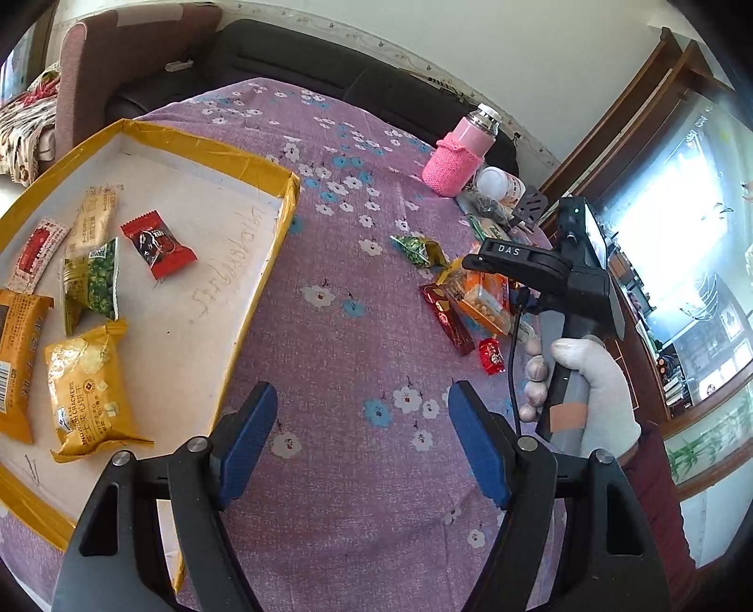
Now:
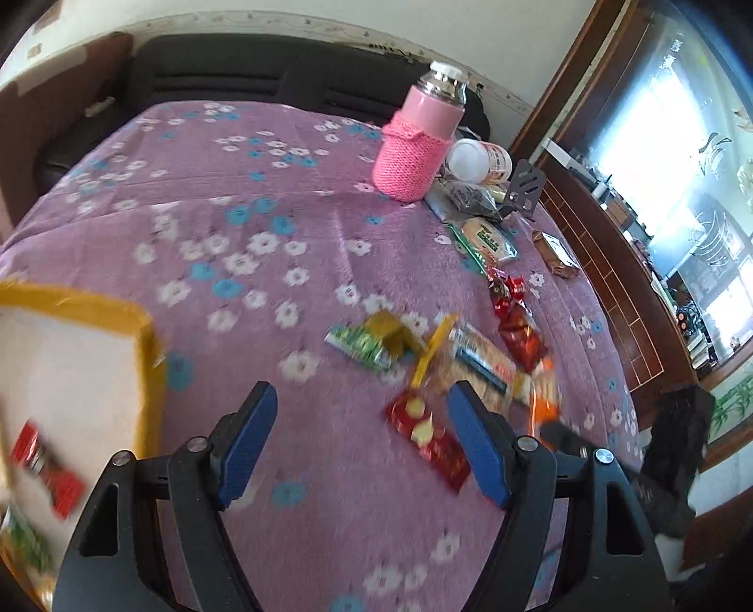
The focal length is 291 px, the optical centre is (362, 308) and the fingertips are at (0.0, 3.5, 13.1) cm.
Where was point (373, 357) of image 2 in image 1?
[418, 252]
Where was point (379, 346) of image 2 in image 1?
[422, 246]
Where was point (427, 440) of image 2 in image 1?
[445, 311]
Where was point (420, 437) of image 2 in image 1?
[441, 307]
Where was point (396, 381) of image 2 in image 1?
[427, 277]
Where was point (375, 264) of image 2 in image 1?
[420, 218]
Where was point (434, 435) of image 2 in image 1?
[449, 311]
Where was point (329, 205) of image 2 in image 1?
[394, 178]
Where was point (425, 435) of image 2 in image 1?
[444, 307]
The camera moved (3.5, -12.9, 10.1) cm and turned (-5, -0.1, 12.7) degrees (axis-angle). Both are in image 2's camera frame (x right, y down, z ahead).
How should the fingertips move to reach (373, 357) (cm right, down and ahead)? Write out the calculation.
In image 1: (418, 252)
Lens distortion: small
Without the rotation = (418, 252) rotated by (5, 0.1, -12.7) degrees = (403, 214)
Parallax in y = 214 - 357 = -143 px
Pixels from centre = 214 - 308 = -94 px
Depth = (focal length × move down - pixels from centre × move ahead) / parallax = (291 × (-12.9) - (-94) × 10.1) / (-143) = (-3753.9 - (-949.4)) / (-143) = -2804.5 / (-143) = 19.6 cm
Right of the camera = (x - centre x) × depth / focal length = (373 - 362) × 19.6 / 291 = 0.7 cm
Down from the camera = (y - centre y) × depth / focal length = (357 - 308) × 19.6 / 291 = 3.3 cm
From the fingertips = (right, down, depth) - fingertips = (0.7, 3.3, 19.6) - (0.0, 3.5, 13.1) = (0.7, -0.2, 6.5) cm
Between the fingers? no
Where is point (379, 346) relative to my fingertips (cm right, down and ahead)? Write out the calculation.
In image 1: (422, 246)
Lens distortion: small
Without the rotation = (422, 246) rotated by (5, 0.1, -12.7) degrees = (406, 207)
Parallax in y = 207 - 346 = -139 px
Pixels from centre = 207 - 308 = -101 px
Depth = (focal length × move down - pixels from centre × move ahead) / parallax = (291 × (-12.9) - (-101) × 10.1) / (-139) = (-3753.9 - (-1020.1)) / (-139) = -2733.8 / (-139) = 19.7 cm
Right of the camera = (x - centre x) × depth / focal length = (379 - 362) × 19.7 / 291 = 1.2 cm
Down from the camera = (y - centre y) × depth / focal length = (346 - 308) × 19.7 / 291 = 2.6 cm
From the fingertips = (right, down, depth) - fingertips = (1.2, 2.6, 19.7) - (0.0, 3.5, 13.1) = (1.2, -0.9, 6.6) cm
Between the fingers? no
